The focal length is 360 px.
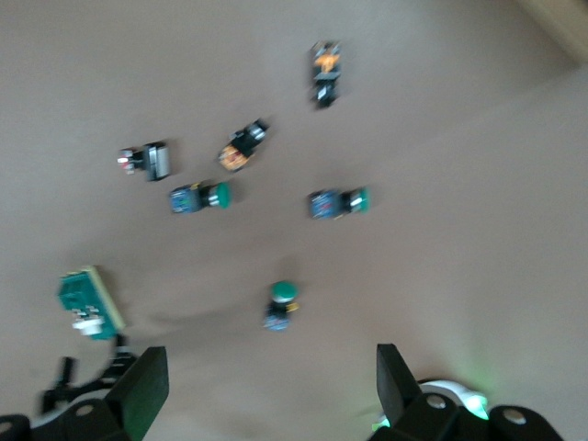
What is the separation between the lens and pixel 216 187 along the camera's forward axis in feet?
1.63

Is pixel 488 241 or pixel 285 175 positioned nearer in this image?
pixel 285 175

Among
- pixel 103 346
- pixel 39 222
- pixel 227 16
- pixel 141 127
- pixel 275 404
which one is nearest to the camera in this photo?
pixel 227 16

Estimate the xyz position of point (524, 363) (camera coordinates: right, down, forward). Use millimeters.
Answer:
(413, 257, 639)

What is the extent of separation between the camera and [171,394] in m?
0.66

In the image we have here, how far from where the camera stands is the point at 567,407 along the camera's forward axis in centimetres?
67.6

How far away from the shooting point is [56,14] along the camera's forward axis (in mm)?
443

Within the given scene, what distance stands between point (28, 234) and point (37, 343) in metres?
0.21

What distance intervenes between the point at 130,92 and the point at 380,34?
0.34 m

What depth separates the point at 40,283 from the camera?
1.880 feet

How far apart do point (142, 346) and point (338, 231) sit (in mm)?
397

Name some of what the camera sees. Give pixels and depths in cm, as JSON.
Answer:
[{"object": "switch", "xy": [89, 302], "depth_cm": 53.9}]

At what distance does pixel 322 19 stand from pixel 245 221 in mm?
293

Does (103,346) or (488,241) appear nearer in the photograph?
(488,241)

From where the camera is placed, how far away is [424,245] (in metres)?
0.56

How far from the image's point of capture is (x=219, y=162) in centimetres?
50.8

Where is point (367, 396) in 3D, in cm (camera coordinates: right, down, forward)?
(13.4, 32.7, 66.2)

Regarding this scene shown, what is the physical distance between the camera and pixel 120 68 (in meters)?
0.46
